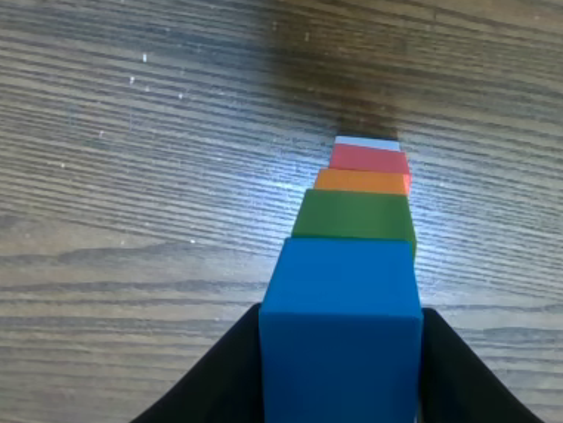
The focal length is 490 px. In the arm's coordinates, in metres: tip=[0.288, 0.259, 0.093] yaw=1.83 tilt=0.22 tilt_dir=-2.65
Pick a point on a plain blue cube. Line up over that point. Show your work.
Plain blue cube: at (342, 334)
Going straight down, the gripper lands at: (340, 332)
Gap right in the picture ~ 0.001 m
Gap up in the picture ~ 0.012 m
Picture right, in the arm's axes = (cos(yaw), sin(yaw)) = (cos(1.83), sin(1.83)) = (-0.256, 0.967)
Picture up, in the arm's axes = (-sin(yaw), cos(yaw)) = (-0.967, -0.256)
Move = gap right * picture right + gap up * picture up = 0.001 * (-0.256, 0.967) + 0.012 * (-0.967, -0.256) = (-0.012, -0.002) m
New position = tip + move = (0.288, 0.259) + (-0.012, -0.002) = (0.276, 0.257) m
Distance to move = sqrt((-0.012)**2 + (-0.002)**2) = 0.012 m
Lined up already (within 0.02 m)? 0.012 < 0.02, so yes
